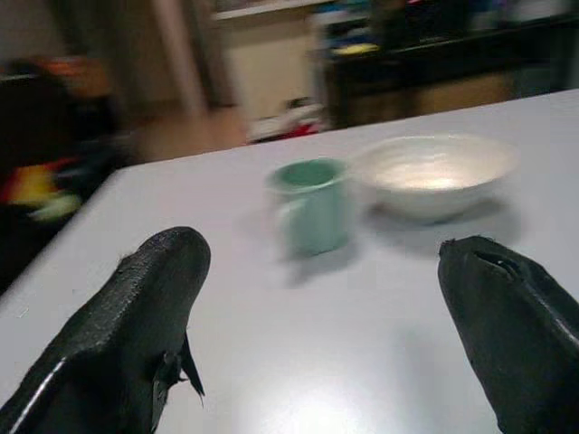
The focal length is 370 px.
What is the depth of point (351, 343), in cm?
27.5
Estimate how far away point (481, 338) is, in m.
0.082
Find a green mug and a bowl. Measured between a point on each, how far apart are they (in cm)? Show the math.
Green mug: at (314, 176), depth ≈ 39.6 cm
Bowl: at (429, 178), depth ≈ 44.3 cm
Gap in the image plane ≈ 14.1 cm
Depth gap = 44.3 − 39.6 = 4.7 cm
Straight-line distance = √(gap in the image plane² + depth gap²) = √(14.1² + 4.7²) = 14.9 cm
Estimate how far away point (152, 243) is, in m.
0.082
